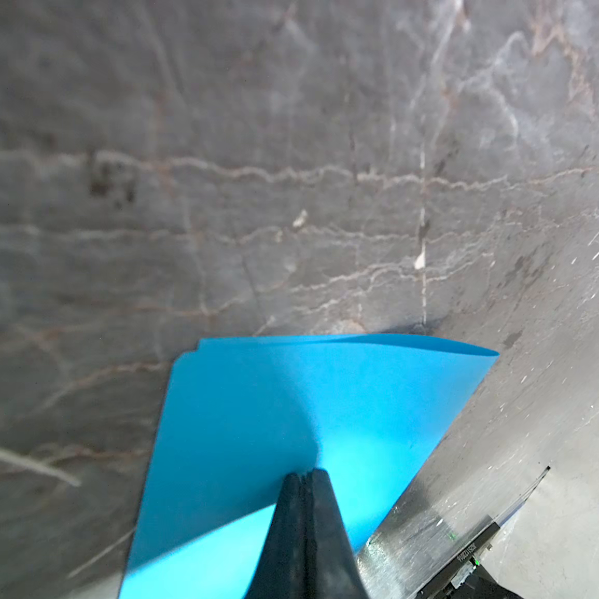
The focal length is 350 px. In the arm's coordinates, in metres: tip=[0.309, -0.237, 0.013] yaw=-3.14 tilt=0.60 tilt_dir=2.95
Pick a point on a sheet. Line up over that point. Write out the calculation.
Sheet: pixel (294, 410)
Where the gripper would land: (294, 483)
Error right in the image ≈ -0.001 m
Error up in the image ≈ 0.031 m
Image right, in the arm's axes = (cos(yaw), sin(yaw)) = (cos(-3.14), sin(-3.14)) = (-1.000, -0.002)
Image up, in the arm's axes = (-sin(yaw), cos(yaw)) = (0.002, -1.000)
Move = error right · image right + error up · image up = -0.001 · (-1.000, -0.002) + 0.031 · (0.002, -1.000) = (0.001, -0.031) m
Goal = tip + move = (0.309, -0.237) + (0.001, -0.031) = (0.310, -0.268) m
Length of the move = √(0.001² + (-0.031)²) = 0.031 m
Lined up before moving (within 0.02 m)? 0.031 ≥ 0.02, so no
